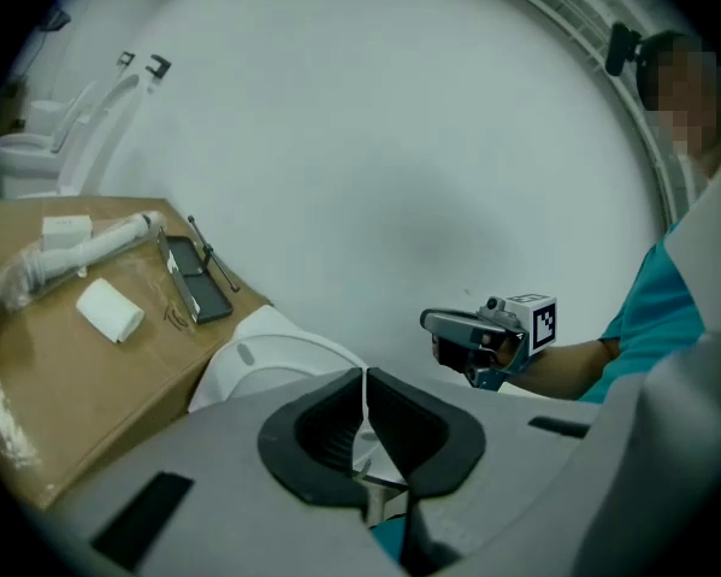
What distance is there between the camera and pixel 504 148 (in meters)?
0.351

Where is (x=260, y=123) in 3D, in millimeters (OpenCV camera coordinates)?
(-289, -468, 369)

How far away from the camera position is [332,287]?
0.478 m

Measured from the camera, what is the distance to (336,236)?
0.445 meters

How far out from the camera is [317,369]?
0.891ft

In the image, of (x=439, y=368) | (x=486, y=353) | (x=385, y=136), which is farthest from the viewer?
(x=439, y=368)

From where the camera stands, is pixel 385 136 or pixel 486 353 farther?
pixel 385 136

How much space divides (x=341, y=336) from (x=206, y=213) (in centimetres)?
56.6

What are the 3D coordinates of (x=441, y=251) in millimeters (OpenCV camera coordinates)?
(207, -95, 437)

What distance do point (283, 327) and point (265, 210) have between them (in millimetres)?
316

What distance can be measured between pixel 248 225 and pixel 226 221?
8.2 centimetres

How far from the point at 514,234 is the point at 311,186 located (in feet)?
1.886

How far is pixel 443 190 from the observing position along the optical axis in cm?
40.0

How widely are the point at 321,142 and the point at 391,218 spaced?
272mm

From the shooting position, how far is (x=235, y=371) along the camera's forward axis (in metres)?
0.270

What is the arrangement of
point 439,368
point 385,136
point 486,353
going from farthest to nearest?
point 439,368
point 385,136
point 486,353

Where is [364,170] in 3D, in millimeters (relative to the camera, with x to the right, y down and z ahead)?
(8, -292, 400)

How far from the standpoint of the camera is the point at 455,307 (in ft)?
1.546

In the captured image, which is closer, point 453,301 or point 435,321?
point 435,321

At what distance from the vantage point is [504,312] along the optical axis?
212mm

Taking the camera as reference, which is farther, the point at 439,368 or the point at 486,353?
the point at 439,368

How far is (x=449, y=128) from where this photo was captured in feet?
1.157

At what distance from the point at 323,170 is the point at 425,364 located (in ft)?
2.031
